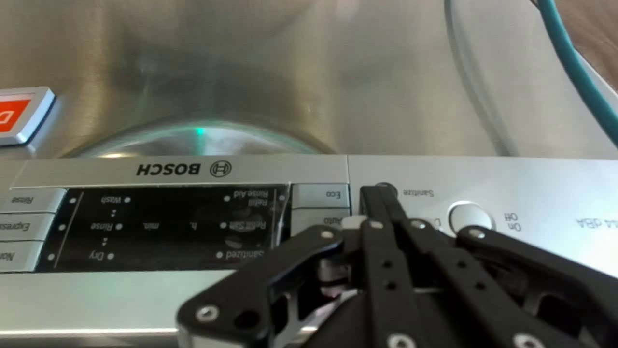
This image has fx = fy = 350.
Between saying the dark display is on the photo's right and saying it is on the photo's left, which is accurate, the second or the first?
the second
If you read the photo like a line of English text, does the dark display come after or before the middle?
before
